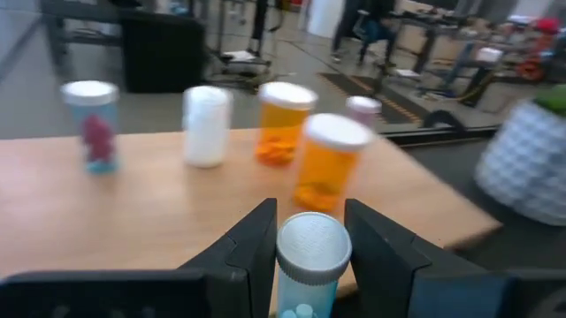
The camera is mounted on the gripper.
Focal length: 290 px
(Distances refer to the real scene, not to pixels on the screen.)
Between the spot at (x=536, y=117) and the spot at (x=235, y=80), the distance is 284 cm.
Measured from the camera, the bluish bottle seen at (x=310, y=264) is 9 cm away.
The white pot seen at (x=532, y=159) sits 35 cm from the camera.
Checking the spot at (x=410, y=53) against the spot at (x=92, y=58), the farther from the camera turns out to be the spot at (x=410, y=53).
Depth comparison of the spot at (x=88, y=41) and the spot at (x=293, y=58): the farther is the spot at (x=293, y=58).
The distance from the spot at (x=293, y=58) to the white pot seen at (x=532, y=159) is 400 cm.
